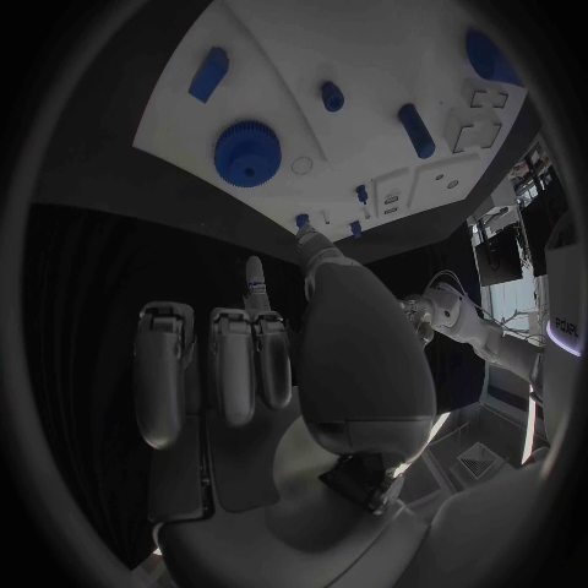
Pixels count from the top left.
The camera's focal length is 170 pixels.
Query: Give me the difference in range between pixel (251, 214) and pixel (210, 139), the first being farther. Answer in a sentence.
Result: That's about 12.8 cm.
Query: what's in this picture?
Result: a robot hand is reaching toward a white board with various blue parts on it, seen through a round fisheye view.
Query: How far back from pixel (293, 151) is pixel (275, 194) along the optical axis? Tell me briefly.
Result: 5.6 cm.
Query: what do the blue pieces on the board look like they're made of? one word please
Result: plastic
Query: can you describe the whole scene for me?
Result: a grey robotic hand with several fingers fills the lower part of the view, with a pale board of blue pieces and cut-out shapes above it. another robot arm is visible on the right, near a bright area in the background. the edges are dark and rounded, like a fisheye lens.
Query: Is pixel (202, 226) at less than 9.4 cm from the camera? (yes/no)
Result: No.
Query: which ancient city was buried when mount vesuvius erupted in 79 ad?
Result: pompeii was buried by the eruption, along with nearby towns like herculaneum.
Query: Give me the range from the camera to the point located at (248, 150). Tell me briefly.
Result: 11.1 cm from the camera.
